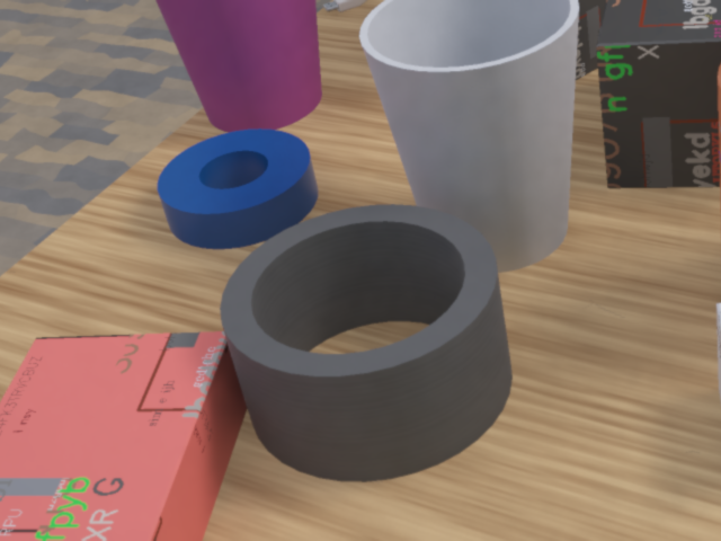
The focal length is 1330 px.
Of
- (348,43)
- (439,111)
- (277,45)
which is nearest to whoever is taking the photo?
(439,111)

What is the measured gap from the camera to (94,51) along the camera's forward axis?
239.0 cm

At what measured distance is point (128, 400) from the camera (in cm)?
45.8

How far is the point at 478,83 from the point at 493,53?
0.259 ft

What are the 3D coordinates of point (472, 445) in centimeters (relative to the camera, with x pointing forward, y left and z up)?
(46.0, -3.9, -6.1)

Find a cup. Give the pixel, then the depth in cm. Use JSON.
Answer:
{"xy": [483, 114], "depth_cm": 48.3}

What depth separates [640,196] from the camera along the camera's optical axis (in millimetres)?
563

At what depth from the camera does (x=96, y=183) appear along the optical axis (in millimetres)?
2004

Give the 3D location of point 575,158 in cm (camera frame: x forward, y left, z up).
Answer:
(59.6, -9.6, 5.0)

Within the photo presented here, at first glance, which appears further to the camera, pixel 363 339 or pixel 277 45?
pixel 277 45

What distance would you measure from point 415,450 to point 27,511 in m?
0.13

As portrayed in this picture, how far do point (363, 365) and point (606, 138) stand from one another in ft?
0.60

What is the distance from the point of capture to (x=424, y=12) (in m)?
0.54

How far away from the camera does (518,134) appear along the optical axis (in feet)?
1.62

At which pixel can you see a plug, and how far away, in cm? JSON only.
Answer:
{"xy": [343, 5], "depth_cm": 76.0}

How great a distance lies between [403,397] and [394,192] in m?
0.18

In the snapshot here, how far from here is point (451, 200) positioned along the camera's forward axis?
516mm

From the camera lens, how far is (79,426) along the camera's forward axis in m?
0.45
